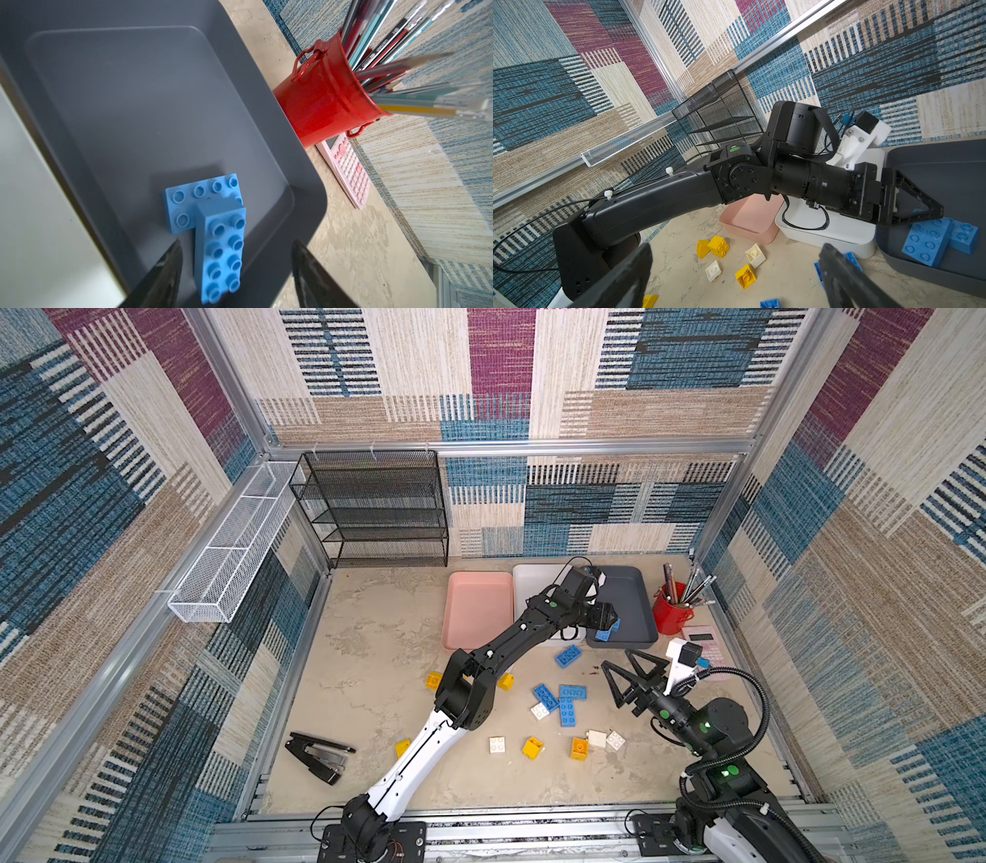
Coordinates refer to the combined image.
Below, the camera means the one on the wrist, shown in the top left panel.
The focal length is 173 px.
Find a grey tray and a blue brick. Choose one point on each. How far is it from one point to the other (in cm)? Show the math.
Grey tray: pixel (134, 106), depth ~ 15.4 cm
Blue brick: pixel (221, 253), depth ~ 11.8 cm
Gap across the image ~ 13.0 cm
Depth gap = 15.4 - 11.8 = 3.6 cm
Total distance = sqrt(gap across the image**2 + depth gap**2) = sqrt(13.0**2 + 3.6**2) = 13.5 cm
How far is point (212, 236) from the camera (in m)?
0.119
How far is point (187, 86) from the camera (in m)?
0.189
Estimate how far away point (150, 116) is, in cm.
15.9
